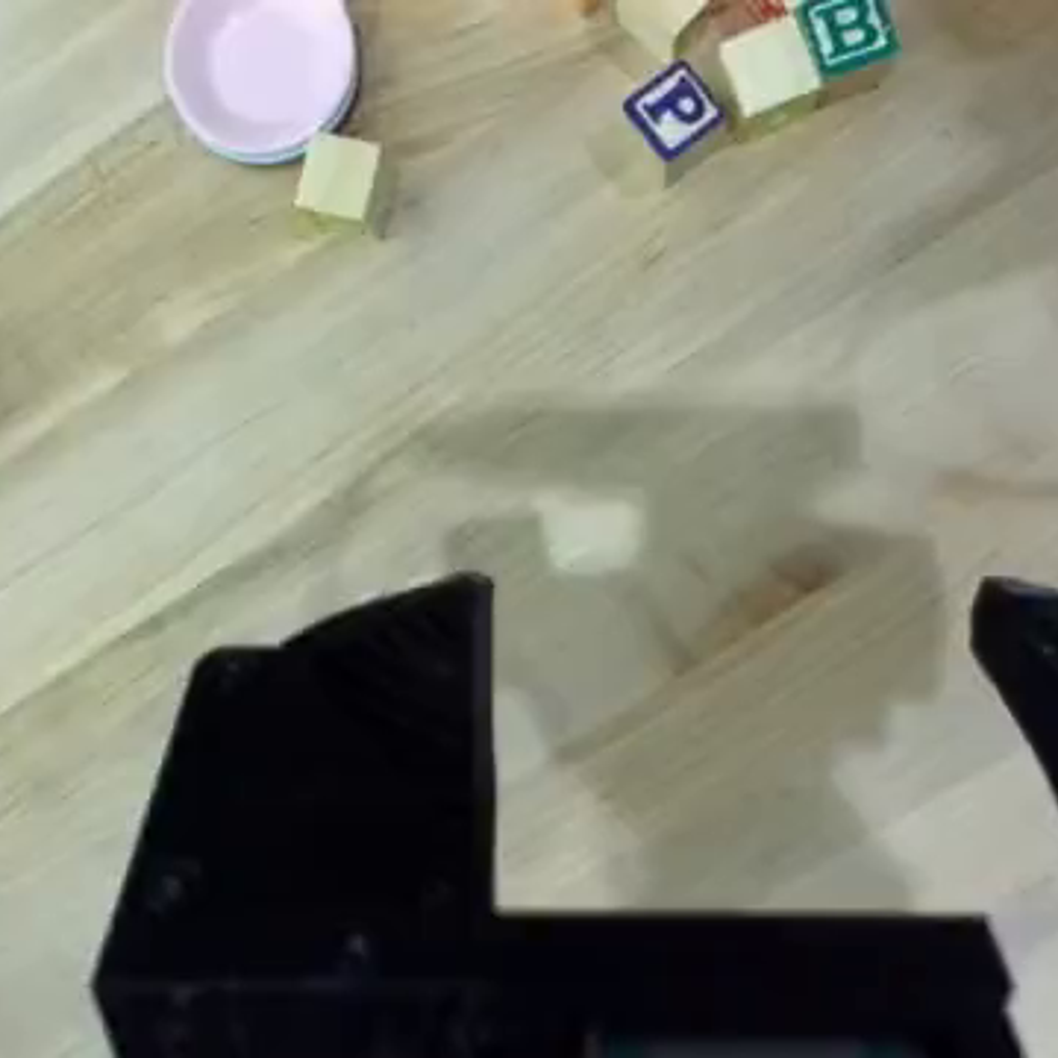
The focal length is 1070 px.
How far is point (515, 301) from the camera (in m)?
0.442
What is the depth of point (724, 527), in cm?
42.8
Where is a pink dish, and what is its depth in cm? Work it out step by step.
Location: (263, 54)
Endpoints: (166, 80), (354, 80)
Size in the image = 354 − 166 = 188 px
Actual size ≈ 8.1 cm
Distance = focal length × actual size ÷ size in the image = 1070 × 8.1 ÷ 188 = 46.1 cm
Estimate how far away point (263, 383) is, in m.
0.455
